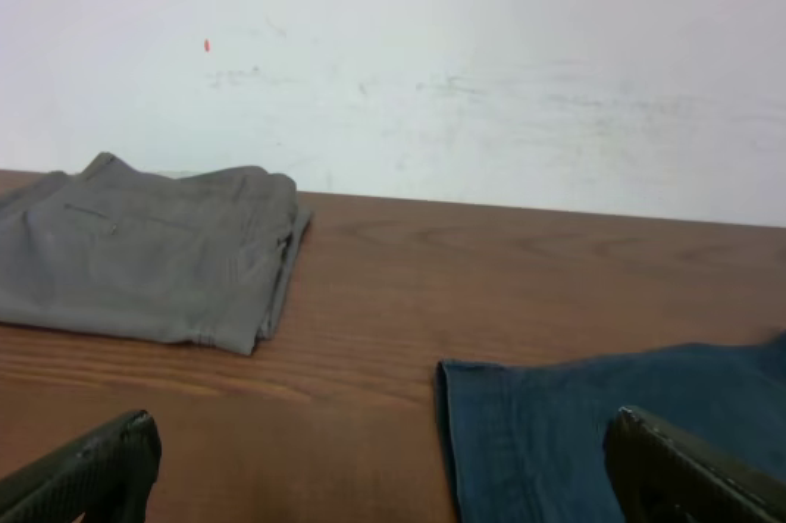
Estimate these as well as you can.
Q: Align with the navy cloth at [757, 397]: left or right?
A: Right.
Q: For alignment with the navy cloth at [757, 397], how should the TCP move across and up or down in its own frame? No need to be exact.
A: Right by 27 cm, down by 17 cm.
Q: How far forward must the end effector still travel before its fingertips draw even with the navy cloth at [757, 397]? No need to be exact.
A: 20 cm.
